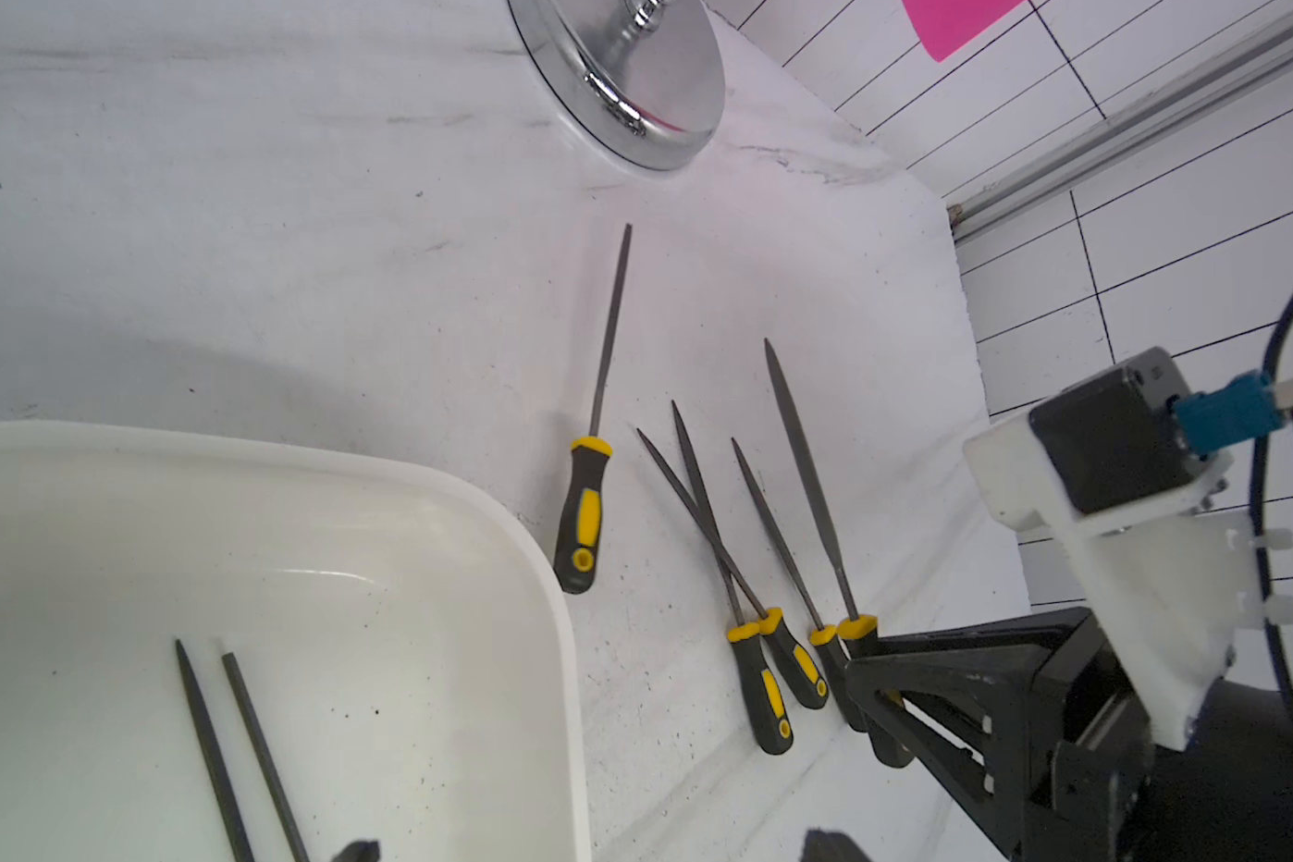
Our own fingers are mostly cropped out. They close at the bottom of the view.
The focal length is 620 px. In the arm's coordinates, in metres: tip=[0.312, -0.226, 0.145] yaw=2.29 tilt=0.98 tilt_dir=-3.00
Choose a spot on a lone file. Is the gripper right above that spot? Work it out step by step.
Lone file: at (591, 451)
Where the gripper would land: (305, 784)
Offset right in the picture ≈ 0.109 m
Offset up in the picture ≈ 0.126 m
Picture right, in the arm's axes = (cos(yaw), sin(yaw)) = (cos(2.29), sin(2.29)) = (-0.659, 0.752)
Picture up, in the arm's axes = (-sin(yaw), cos(yaw)) = (-0.752, -0.659)
Move = offset right * picture right + offset up * picture up = 0.109 * (-0.659, 0.752) + 0.126 * (-0.752, -0.659) = (-0.167, -0.001) m
Target = tip + move = (0.312, -0.226) + (-0.167, -0.001) = (0.145, -0.227) m
Length of the move = sqrt((-0.167)^2 + (-0.001)^2) = 0.167 m
Lined up (within 0.02 m)? 0.167 >= 0.02, so no
